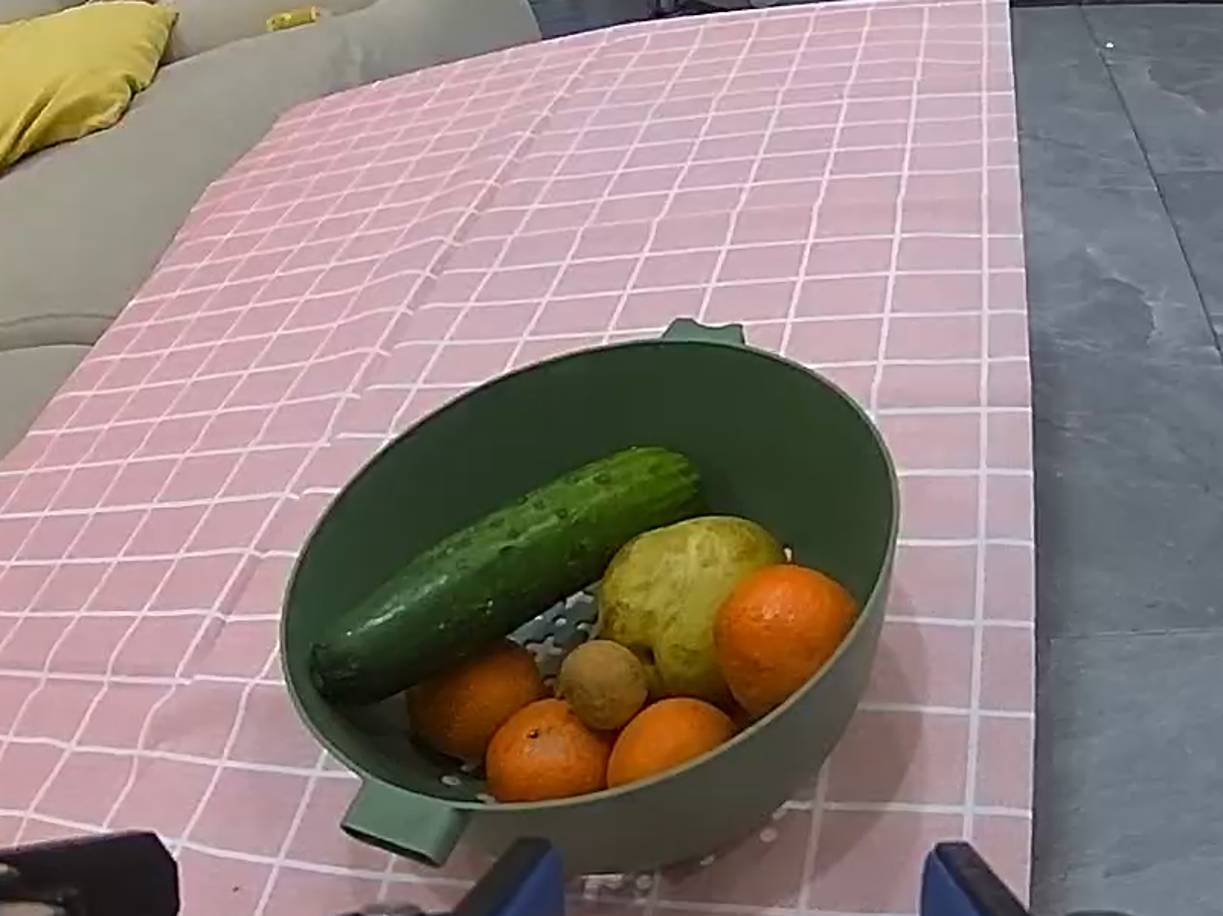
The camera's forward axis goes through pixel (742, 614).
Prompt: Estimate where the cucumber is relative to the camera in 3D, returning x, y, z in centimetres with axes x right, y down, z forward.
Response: [-6.2, -1.7, 36.8]

